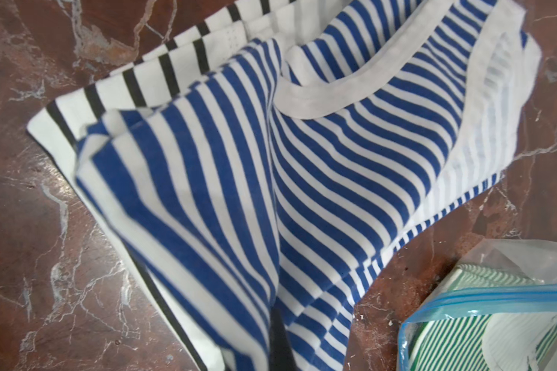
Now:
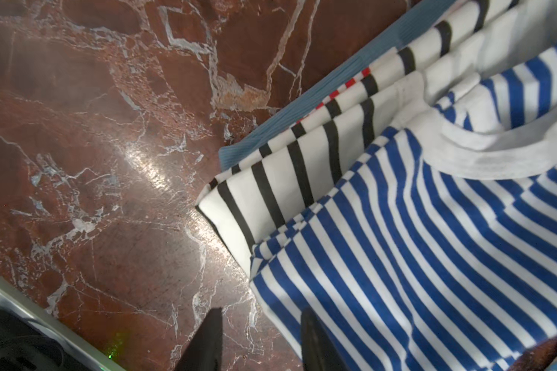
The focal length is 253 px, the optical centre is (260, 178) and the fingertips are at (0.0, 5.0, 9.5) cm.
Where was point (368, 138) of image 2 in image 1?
[204, 70]
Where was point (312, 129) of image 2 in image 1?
[150, 60]
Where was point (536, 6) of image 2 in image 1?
out of view
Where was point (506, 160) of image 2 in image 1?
[328, 99]
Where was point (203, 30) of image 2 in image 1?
out of view
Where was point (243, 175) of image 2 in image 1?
[74, 95]
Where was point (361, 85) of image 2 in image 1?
[195, 28]
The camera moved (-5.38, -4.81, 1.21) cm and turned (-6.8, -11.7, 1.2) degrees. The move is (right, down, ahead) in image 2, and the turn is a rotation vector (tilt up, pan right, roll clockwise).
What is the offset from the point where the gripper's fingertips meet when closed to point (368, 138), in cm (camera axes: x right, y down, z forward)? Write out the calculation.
Same point in image 1: (204, 70)
Lens distortion: small
Corrected for the turn = (204, 70) rotated by (6.8, 11.7, -1.2) degrees = (252, 36)
Shift in x = 252 - 368 = -116 px
Pixels from centre = 252 - 260 = -8 px
Depth = (focal length * move right - pixels from centre * move ahead) / shift = (253 * (-5.38) - (-8) * 1.21) / (-116) = (-1361.14 - (-9.68)) / (-116) = -1351.46 / (-116) = 11.7 cm
Right of the camera = (x - centre x) * depth / focal length = (368 - 260) * 11.7 / 253 = 5.0 cm
Down from the camera = (y - centre y) * depth / focal length = (138 - 178) * 11.7 / 253 = -1.8 cm
From the fingertips = (right, down, depth) - fingertips = (5.0, -1.8, 11.7) - (0.0, 5.0, 9.5) = (5.0, -6.8, 2.2) cm
Between the fingers? no
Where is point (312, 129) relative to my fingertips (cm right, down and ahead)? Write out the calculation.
Same point in image 1: (150, 60)
Lens distortion: small
Corrected for the turn = (150, 60) rotated by (6.8, 11.7, -1.2) degrees = (200, 33)
Shift in x = 200 - 312 = -112 px
Pixels from centre = 200 - 260 = -60 px
Depth = (focal length * move right - pixels from centre * move ahead) / shift = (253 * (-5.38) - (-60) * 1.21) / (-112) = (-1361.14 - (-72.6)) / (-112) = -1288.54 / (-112) = 11.5 cm
Right of the camera = (x - centre x) * depth / focal length = (312 - 260) * 11.5 / 253 = 2.4 cm
Down from the camera = (y - centre y) * depth / focal length = (129 - 178) * 11.5 / 253 = -2.2 cm
From the fingertips = (right, down, depth) - fingertips = (2.4, -2.2, 11.5) - (0.0, 5.0, 9.5) = (2.4, -7.2, 2.0) cm
Between the fingers? no
